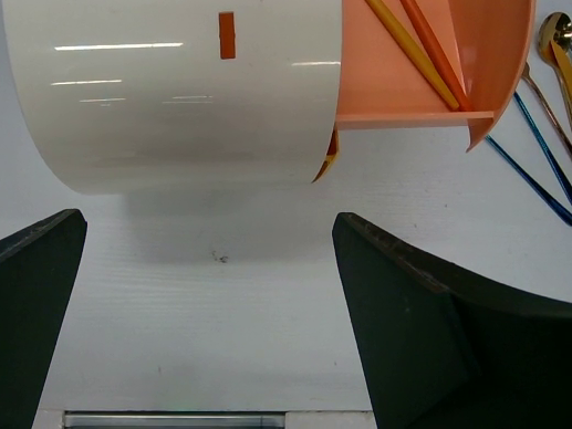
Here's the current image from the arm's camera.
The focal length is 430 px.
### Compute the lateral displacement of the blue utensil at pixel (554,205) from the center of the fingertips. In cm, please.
34.3 cm to the right or so.

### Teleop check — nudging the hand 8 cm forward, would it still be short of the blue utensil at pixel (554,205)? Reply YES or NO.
YES

